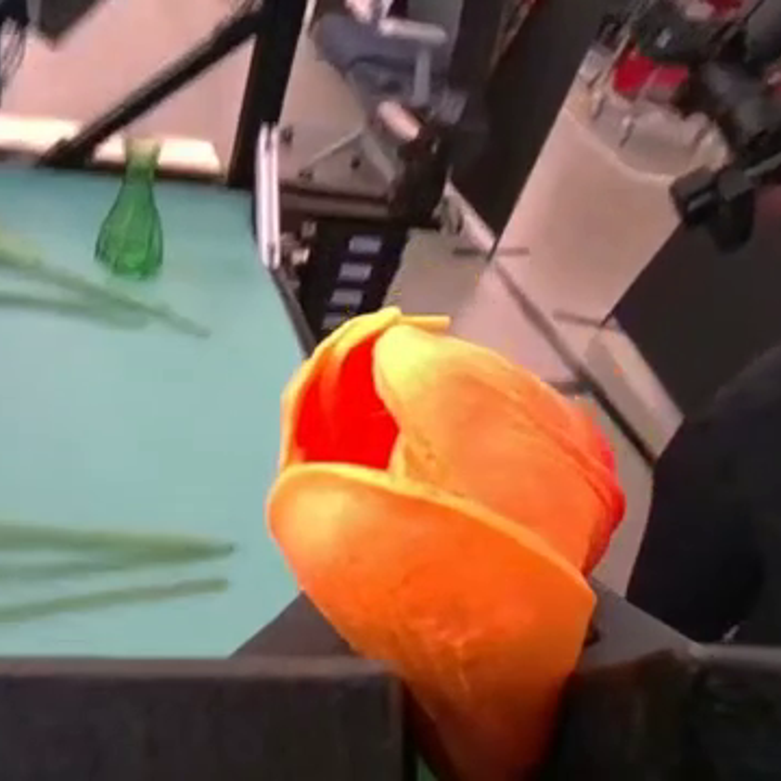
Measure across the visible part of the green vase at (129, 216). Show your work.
Real size ≈ 12.3 cm
Edge pixels: (129, 142), (129, 274)
Size in pixels = 274 − 142 = 132 px
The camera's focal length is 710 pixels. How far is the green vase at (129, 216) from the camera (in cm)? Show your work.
Depth = focal length × real size ÷ size in pixels = 710 × 12.3 ÷ 132 = 66.2 cm
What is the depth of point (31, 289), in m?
0.623
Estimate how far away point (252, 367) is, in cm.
64.1
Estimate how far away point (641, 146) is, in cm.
462.2
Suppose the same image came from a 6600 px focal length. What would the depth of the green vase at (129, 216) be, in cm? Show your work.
Depth = focal length × real size ÷ size in pixels = 6600 × 12.3 ÷ 132 = 615.0 cm
